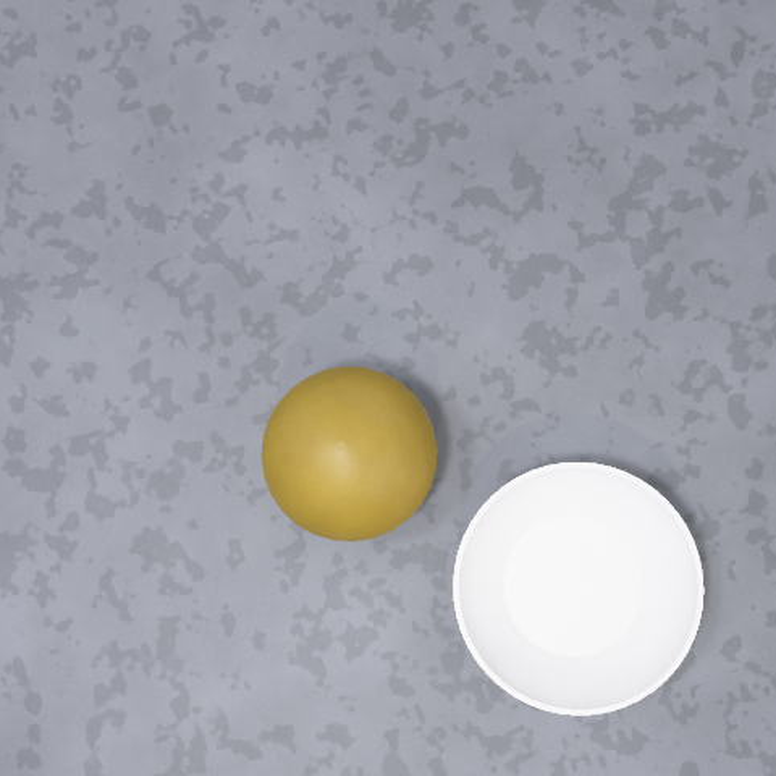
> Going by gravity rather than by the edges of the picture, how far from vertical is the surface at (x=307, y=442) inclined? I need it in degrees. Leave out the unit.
67
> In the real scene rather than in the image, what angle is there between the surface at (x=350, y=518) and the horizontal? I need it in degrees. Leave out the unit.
50
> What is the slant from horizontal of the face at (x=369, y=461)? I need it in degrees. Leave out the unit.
21
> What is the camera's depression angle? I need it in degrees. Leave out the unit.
82
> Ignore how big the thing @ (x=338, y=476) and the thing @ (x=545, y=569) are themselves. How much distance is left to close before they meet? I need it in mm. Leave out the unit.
20
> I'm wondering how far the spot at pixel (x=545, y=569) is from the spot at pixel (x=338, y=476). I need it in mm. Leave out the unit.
102
